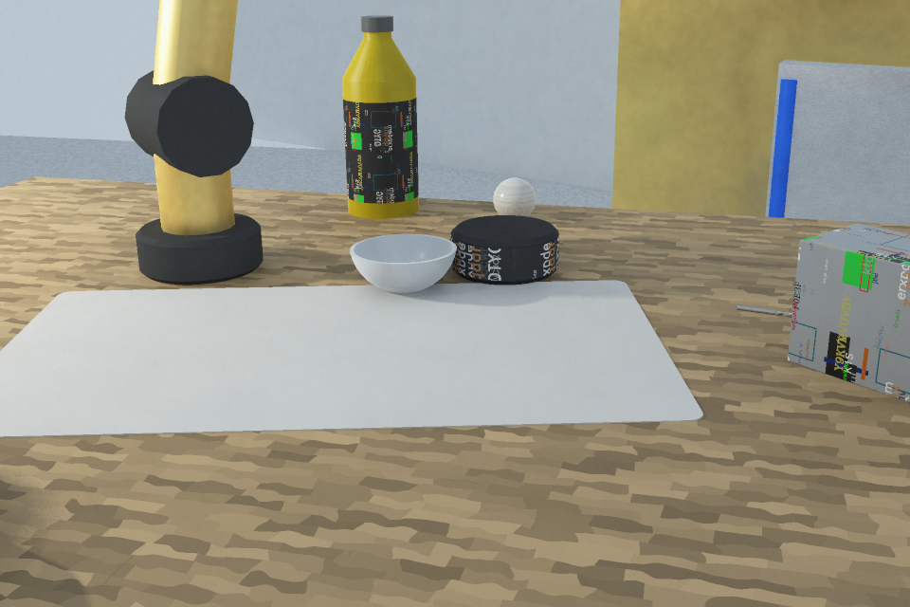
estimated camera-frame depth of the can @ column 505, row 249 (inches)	30.7
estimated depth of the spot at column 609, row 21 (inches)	171.2
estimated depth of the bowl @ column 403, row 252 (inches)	32.3
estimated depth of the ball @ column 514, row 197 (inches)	37.5
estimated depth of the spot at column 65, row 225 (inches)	38.6
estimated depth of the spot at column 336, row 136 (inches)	214.9
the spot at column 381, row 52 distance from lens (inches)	37.5
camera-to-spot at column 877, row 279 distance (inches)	23.1
